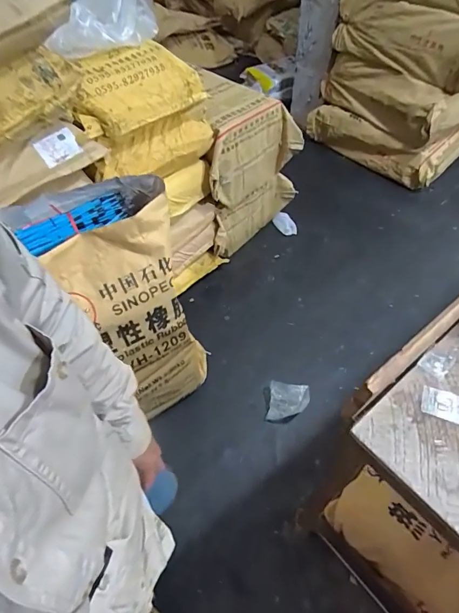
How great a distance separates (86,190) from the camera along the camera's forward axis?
0.960 metres

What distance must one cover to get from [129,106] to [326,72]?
4.610ft

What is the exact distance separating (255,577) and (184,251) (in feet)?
3.520

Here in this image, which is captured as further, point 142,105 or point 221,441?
point 221,441

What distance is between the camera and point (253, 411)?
4.284 ft

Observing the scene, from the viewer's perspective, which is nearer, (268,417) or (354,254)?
(268,417)

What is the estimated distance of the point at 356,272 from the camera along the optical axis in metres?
1.706

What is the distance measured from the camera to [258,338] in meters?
1.508

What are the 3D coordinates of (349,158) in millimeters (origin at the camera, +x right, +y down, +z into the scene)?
(674, -835, 2173)

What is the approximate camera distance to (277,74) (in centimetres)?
237.6

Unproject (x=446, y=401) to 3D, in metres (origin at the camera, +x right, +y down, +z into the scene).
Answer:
(0.309, 0.136, 0.549)

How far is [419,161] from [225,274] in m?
1.127

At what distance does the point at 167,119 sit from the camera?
3.974 ft

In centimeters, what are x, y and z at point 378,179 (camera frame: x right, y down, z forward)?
(81.0, -69.0, 209.4)

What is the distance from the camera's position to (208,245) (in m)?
1.559

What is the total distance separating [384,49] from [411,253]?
3.023 ft

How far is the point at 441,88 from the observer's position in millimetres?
1666

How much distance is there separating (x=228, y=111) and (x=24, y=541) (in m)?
1.334

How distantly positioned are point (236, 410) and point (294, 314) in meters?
0.474

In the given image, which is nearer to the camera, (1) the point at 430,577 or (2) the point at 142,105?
(1) the point at 430,577

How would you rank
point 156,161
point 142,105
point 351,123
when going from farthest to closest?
point 351,123
point 156,161
point 142,105

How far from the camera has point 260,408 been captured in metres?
1.312

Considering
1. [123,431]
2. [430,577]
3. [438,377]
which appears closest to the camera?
[123,431]
